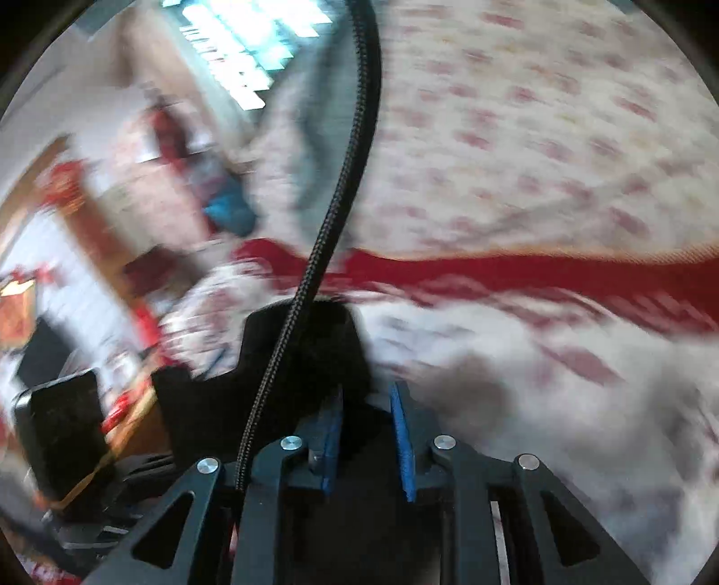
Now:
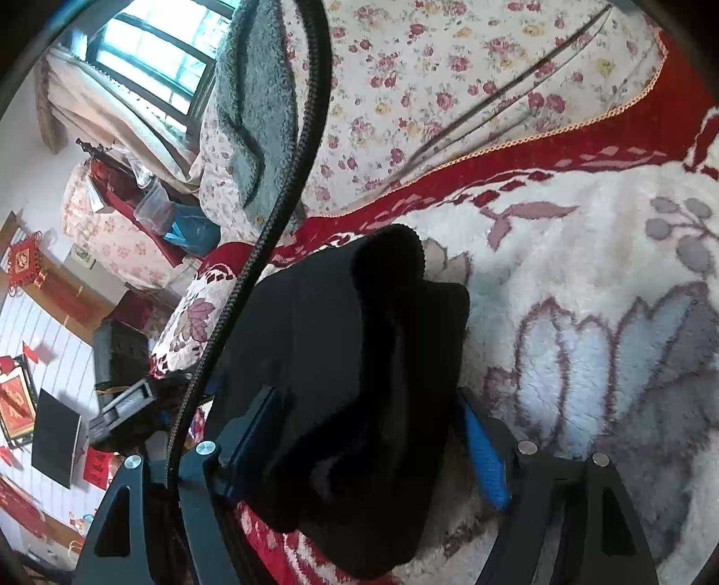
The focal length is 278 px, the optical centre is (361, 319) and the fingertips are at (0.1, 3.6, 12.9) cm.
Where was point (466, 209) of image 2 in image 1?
[521, 328]
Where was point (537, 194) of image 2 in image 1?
[591, 341]
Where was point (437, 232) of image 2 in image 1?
[487, 346]
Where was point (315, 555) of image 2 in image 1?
out of view
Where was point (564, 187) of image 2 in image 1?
[616, 342]
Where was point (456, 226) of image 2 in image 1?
[504, 347]
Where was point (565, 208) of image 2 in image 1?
[611, 372]
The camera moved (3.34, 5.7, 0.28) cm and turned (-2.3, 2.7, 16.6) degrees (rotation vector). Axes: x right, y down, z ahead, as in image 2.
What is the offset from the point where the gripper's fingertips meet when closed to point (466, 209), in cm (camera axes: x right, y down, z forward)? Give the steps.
In image 1: (521, 328)
Lens distortion: too large to triangulate
Estimated depth: about 21.8 cm
Right of the camera: about 9.2 cm
Down from the camera: about -9.7 cm
From the fingertips = (right, down, depth) - fingertips = (9.2, -9.7, 21.8) - (0.1, 3.6, 12.9) = (9.1, -13.3, 8.9) cm
Between the fingers? no
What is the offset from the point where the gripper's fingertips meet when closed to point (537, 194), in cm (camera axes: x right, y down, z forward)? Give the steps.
In image 1: (591, 341)
Lens distortion: too large to triangulate
Estimated depth: about 17.0 cm
Right of the camera: about 13.9 cm
Down from the camera: about -9.8 cm
From the fingertips = (right, down, depth) - fingertips = (13.9, -9.8, 17.0) - (0.1, 3.6, 12.9) = (13.8, -13.4, 4.1) cm
Between the fingers? no
